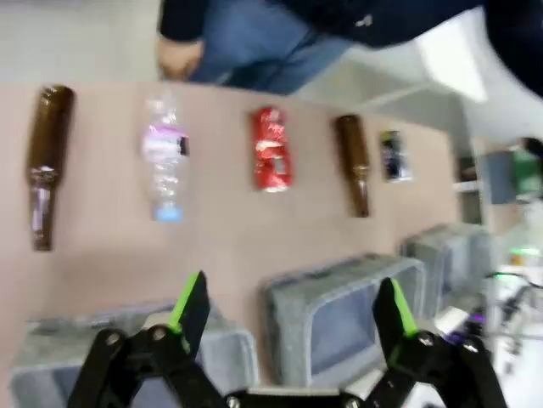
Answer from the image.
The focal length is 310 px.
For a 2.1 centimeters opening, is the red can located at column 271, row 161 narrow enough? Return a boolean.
false
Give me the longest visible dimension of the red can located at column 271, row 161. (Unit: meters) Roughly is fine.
0.13 meters.
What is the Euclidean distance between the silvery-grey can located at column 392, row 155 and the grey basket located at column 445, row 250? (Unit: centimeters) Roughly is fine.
Straight line: 23 centimeters.
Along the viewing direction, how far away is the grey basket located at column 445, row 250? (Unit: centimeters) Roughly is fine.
Approximately 56 centimeters.
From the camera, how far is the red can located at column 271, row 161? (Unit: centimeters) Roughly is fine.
Depth: 44 centimeters.
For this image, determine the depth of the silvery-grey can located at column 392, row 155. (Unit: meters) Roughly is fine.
About 0.62 meters from the camera.
